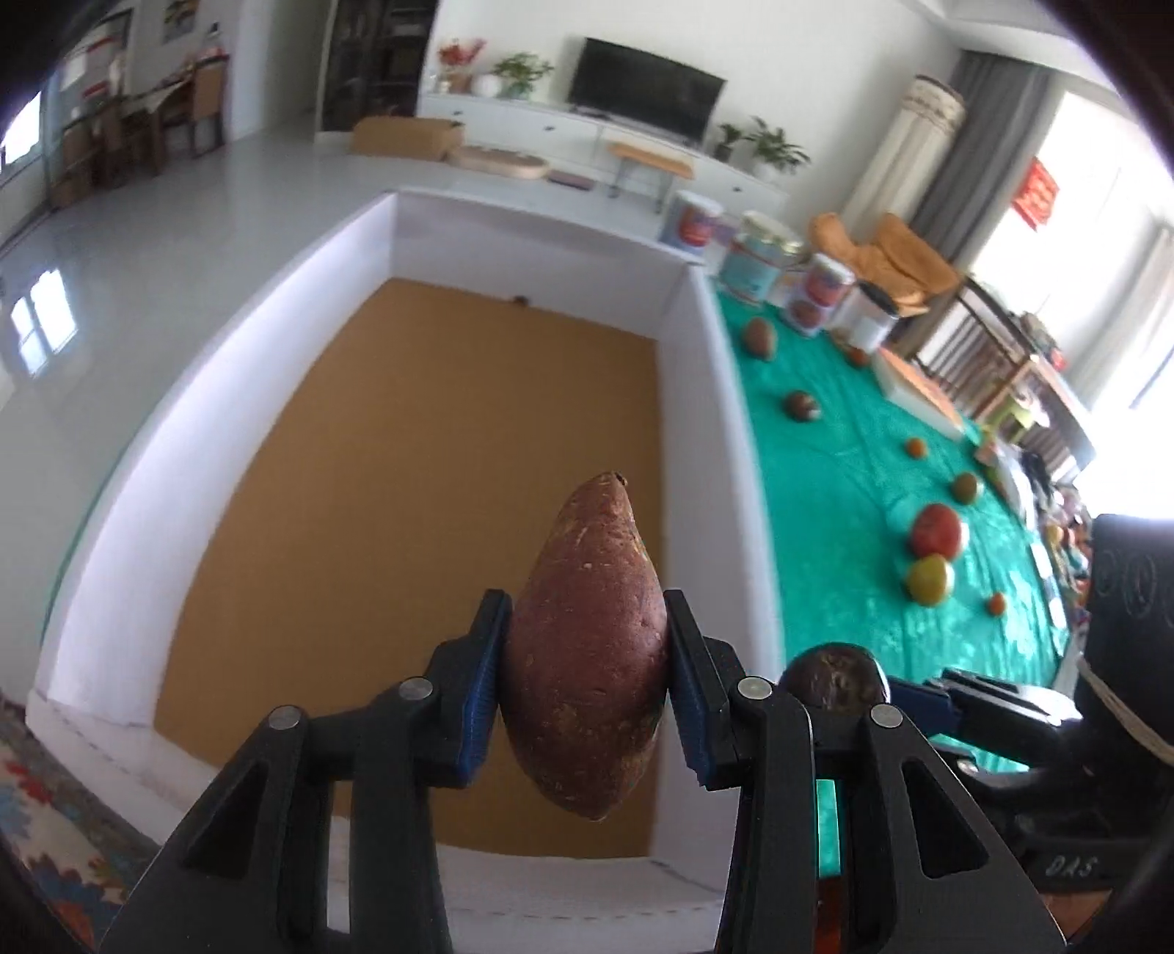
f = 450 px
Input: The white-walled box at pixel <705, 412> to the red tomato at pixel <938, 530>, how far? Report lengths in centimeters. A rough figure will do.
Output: The distance is about 30 centimeters.
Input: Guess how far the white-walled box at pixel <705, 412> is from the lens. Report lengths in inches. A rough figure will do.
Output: The white-walled box at pixel <705, 412> sits about 11 inches away.
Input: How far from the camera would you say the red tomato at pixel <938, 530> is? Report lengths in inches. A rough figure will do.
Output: 14 inches, roughly.
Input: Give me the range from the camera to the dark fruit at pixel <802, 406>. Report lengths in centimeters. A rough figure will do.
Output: Roughly 43 centimeters.
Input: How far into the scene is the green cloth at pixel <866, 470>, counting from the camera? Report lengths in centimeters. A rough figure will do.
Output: 44 centimeters, roughly.
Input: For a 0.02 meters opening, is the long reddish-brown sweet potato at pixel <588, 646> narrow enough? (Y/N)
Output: N.
